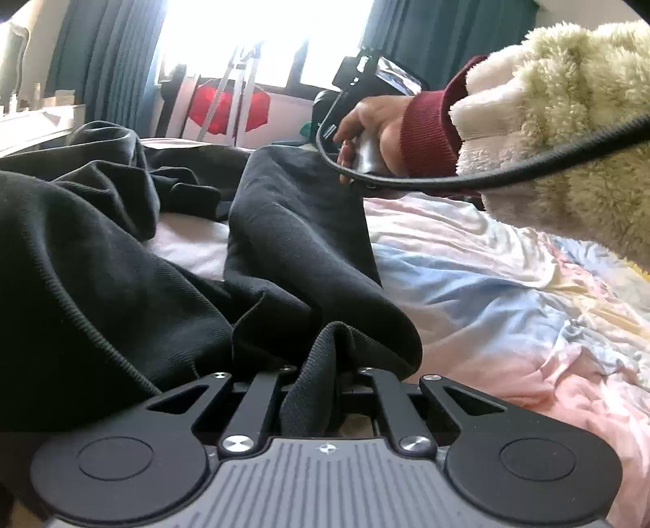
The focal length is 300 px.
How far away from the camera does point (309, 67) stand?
1.58m

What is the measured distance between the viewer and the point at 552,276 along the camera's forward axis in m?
0.53

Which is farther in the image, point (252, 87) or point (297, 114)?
point (297, 114)

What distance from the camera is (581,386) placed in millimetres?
209

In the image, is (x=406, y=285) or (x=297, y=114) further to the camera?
(x=297, y=114)

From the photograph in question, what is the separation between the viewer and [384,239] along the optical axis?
1.330 feet

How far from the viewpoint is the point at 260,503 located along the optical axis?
44mm

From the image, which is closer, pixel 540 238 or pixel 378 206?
pixel 378 206

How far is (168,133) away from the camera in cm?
89.5

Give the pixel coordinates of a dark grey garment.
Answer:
(121, 284)

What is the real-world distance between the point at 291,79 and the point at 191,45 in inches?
28.14

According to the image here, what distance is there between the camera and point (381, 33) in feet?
4.25

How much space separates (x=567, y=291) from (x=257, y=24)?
133.0 cm

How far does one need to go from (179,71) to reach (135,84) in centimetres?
86.9

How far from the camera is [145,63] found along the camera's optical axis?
1157mm

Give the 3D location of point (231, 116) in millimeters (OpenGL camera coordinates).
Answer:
(-447, 738, -1161)

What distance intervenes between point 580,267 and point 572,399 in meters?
0.75

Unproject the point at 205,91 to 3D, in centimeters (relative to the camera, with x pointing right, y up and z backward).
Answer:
(-57.1, 86.4, -109.4)
